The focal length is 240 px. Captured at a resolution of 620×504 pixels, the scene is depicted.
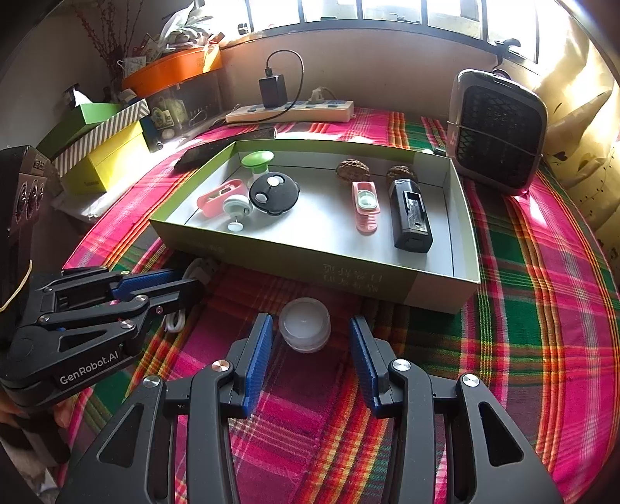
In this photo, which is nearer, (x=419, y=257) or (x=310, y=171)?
(x=419, y=257)

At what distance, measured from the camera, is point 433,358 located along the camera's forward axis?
114mm

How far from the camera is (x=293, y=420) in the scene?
0.337 feet

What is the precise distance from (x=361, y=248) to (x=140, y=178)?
389 millimetres

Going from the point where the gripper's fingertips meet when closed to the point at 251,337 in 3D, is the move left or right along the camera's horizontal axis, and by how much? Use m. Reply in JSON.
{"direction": "left", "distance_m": 0.025}

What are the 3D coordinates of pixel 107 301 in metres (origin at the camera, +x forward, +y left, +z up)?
(0.122, 0.140, -0.029)

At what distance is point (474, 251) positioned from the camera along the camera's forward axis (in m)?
0.11

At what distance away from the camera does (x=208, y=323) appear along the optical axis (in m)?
0.14

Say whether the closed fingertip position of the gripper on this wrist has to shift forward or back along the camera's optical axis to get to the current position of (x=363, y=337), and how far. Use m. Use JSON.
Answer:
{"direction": "back", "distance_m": 0.034}

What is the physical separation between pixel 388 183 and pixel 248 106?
0.41m

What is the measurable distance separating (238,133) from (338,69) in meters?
0.28

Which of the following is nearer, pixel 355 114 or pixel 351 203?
pixel 351 203

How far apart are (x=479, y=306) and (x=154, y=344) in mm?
226

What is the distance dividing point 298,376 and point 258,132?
1.153ft

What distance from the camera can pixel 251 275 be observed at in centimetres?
16.6

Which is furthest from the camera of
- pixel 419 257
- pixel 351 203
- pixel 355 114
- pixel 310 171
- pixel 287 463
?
pixel 355 114

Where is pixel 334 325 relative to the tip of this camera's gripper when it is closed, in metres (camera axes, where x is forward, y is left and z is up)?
(0.007, -0.014, -0.002)

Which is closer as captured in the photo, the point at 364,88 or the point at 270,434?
the point at 270,434

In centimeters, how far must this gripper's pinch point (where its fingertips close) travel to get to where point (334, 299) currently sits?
2.7

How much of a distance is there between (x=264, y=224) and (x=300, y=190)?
5.4 centimetres

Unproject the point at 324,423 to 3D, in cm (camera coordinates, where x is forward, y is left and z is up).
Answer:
(10.0, -0.8, -8.3)

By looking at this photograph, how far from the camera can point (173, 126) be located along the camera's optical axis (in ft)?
1.51

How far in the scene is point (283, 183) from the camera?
20.5 centimetres

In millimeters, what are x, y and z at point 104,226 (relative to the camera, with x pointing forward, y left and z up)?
(249, 294, 48)

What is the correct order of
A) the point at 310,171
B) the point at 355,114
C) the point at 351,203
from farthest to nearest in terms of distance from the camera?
1. the point at 355,114
2. the point at 310,171
3. the point at 351,203

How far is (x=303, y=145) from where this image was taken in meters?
0.23

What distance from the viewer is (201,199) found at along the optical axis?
0.21 metres
